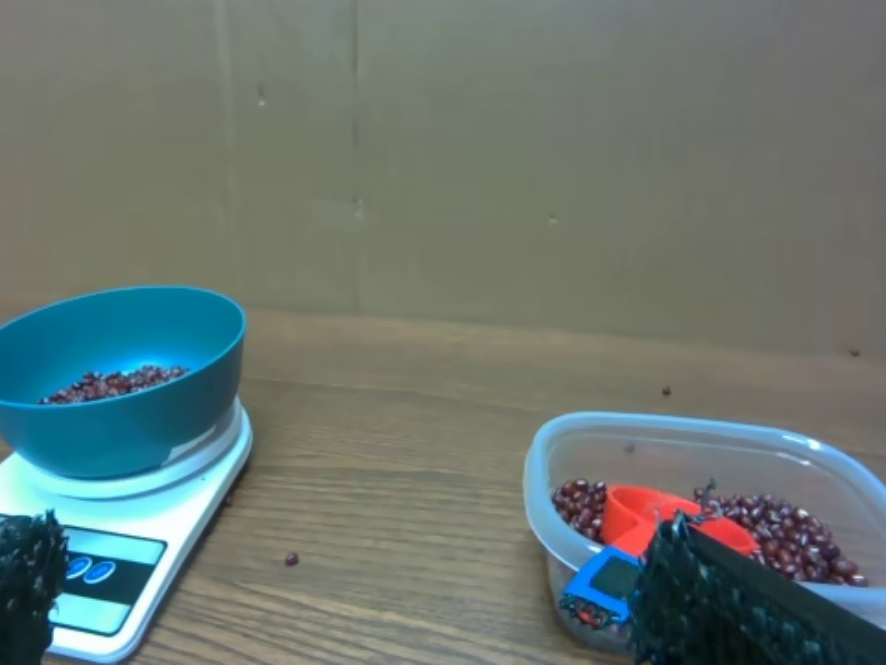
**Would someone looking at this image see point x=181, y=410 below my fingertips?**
No.

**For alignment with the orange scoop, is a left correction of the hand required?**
No.

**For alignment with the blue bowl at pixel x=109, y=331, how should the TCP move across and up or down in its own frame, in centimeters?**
18.7 cm left and 11.5 cm down.

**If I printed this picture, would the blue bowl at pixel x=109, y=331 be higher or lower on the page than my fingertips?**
Higher.

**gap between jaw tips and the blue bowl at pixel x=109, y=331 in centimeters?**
39.9 cm.

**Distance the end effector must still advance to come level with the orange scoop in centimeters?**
16.9 cm.

